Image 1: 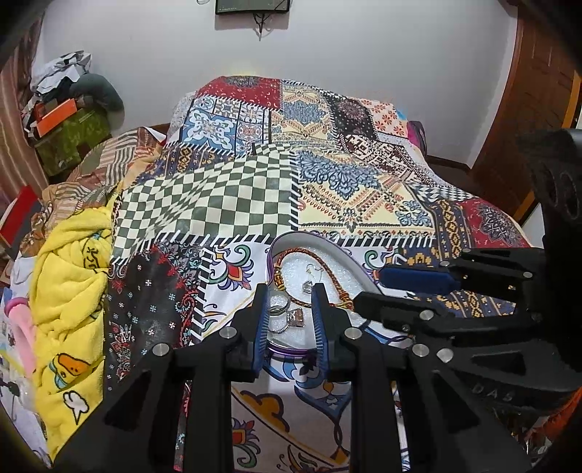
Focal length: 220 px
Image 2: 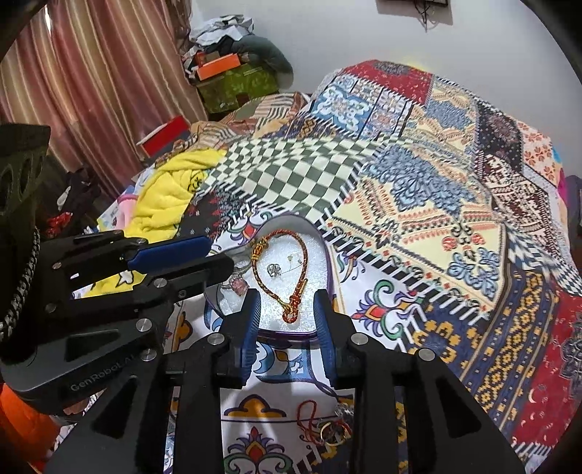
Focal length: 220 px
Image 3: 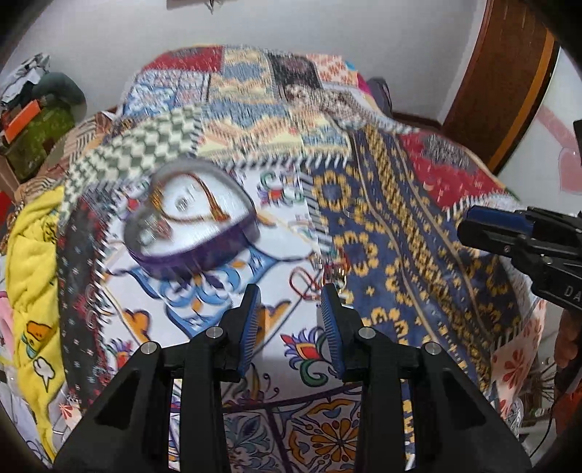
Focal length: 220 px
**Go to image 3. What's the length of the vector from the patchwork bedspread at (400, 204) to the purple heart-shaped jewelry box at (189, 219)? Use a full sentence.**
Taking depth into account, the patchwork bedspread at (400, 204) and the purple heart-shaped jewelry box at (189, 219) are 0.213 metres apart.

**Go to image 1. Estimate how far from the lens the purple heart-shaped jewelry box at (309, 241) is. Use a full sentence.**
The camera's distance to the purple heart-shaped jewelry box at (309, 241) comes out to 0.191 metres.

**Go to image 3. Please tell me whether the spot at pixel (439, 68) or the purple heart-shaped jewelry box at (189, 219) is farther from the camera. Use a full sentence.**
Between the spot at pixel (439, 68) and the purple heart-shaped jewelry box at (189, 219), the one lying at greater depth is the spot at pixel (439, 68).

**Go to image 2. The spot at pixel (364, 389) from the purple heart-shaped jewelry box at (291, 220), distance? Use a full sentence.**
The distance of the spot at pixel (364, 389) from the purple heart-shaped jewelry box at (291, 220) is about 0.146 metres.

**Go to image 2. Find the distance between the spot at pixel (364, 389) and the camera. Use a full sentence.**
Along the camera's viewing axis, the spot at pixel (364, 389) is 0.053 metres out.

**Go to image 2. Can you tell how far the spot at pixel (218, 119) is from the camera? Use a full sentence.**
The camera sees the spot at pixel (218, 119) at a depth of 1.548 metres.

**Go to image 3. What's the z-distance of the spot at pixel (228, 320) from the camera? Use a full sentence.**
The camera is separated from the spot at pixel (228, 320) by 0.088 metres.

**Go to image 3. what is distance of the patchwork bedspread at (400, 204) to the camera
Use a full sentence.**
The estimated depth of the patchwork bedspread at (400, 204) from the camera is 0.229 metres.

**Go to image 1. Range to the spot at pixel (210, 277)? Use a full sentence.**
The camera is separated from the spot at pixel (210, 277) by 0.184 metres.

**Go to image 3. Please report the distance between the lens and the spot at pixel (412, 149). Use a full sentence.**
The estimated depth of the spot at pixel (412, 149) from the camera is 0.268 metres.

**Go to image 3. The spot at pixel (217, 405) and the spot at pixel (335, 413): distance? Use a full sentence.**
In the real scene, the spot at pixel (217, 405) and the spot at pixel (335, 413) are separated by 0.083 metres, point to point.

